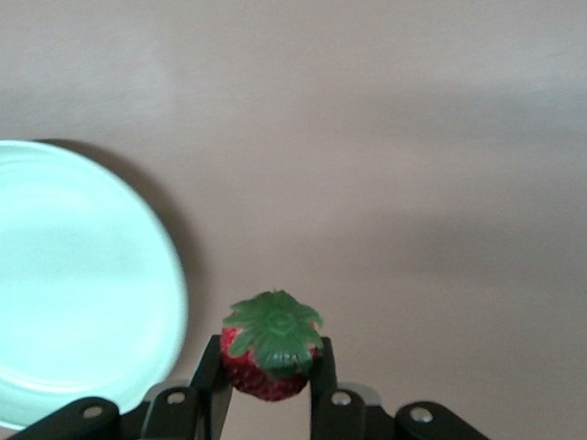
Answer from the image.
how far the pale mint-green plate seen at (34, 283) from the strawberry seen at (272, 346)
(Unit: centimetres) approximately 24.8 cm
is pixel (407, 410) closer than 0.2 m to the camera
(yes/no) yes
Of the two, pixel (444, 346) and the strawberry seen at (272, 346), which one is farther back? pixel (444, 346)
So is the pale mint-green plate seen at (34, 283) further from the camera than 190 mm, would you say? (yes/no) yes
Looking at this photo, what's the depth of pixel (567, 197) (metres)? approximately 0.292 m
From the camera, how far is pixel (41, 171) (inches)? approximately 11.4 in
